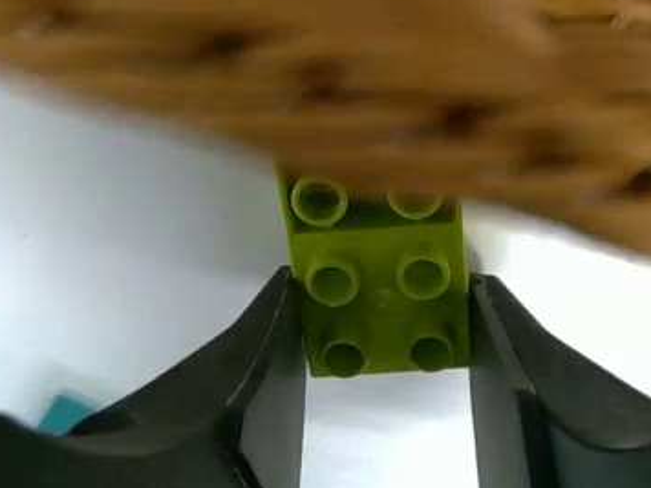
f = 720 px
**Question:** Point 169,218 vs point 401,44: is the first one farther from the camera?
**Answer:** Yes.

**Question:** Point 416,302 vs point 595,174: is the first one farther from the camera?
**Answer:** Yes.

**Question:** How far is point 198,393 from point 169,218? Answer in millimeters. Leave out the unit.
**Answer:** 70

**Question:** How far is point 416,302 from point 534,48? Answer in millimeters. Leave out the unit.
**Answer:** 57

**Question:** From this vantage point, how far off is point 534,48? Answer in millimeters. Leave out the unit.
**Answer:** 93

**Question:** Depth reading at point 198,393? Answer in millimeters. Leave out the unit.
**Answer:** 89

